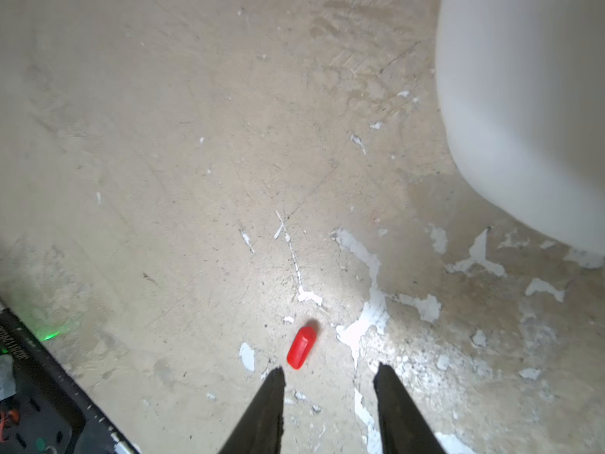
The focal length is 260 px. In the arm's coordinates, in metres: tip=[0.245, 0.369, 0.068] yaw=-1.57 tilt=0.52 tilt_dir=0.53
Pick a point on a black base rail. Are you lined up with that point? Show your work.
Black base rail: at (36, 390)
Going straight down, the gripper lands at: (358, 326)
Gap right in the picture ≈ -0.274 m
Gap up in the picture ≈ -0.078 m
Picture right, in the arm's axes = (cos(yaw), sin(yaw)) = (cos(-1.57), sin(-1.57)) = (0.001, -1.000)
Picture up, in the arm's axes = (-sin(yaw), cos(yaw)) = (1.000, 0.001)
Move = gap right · picture right + gap up · picture up = -0.274 · (0.001, -1.000) + (-0.078) · (1.000, 0.001) = (-0.078, 0.274) m
Goal = tip + move = (0.245, 0.369) + (-0.078, 0.274) = (0.167, 0.643) m
Distance to move = √((-0.078)² + 0.274²) = 0.285 m
Lined up (within 0.02 m)? 0.285 ≥ 0.02, so no
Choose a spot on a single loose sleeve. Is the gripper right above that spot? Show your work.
Single loose sleeve: at (301, 348)
Going straight down, the gripper lands at: (358, 326)
Gap right in the picture ≈ -0.032 m
Gap up in the picture ≈ -0.013 m
Picture right, in the arm's axes = (cos(yaw), sin(yaw)) = (cos(-1.57), sin(-1.57)) = (0.001, -1.000)
Picture up, in the arm's axes = (-sin(yaw), cos(yaw)) = (1.000, 0.001)
Move = gap right · picture right + gap up · picture up = -0.032 · (0.001, -1.000) + (-0.013) · (1.000, 0.001) = (-0.013, 0.032) m
Goal = tip + move = (0.245, 0.369) + (-0.013, 0.032) = (0.232, 0.401) m
Distance to move = √((-0.013)² + 0.032²) = 0.035 m
Lined up (within 0.02 m)? 0.035 ≥ 0.02, so no
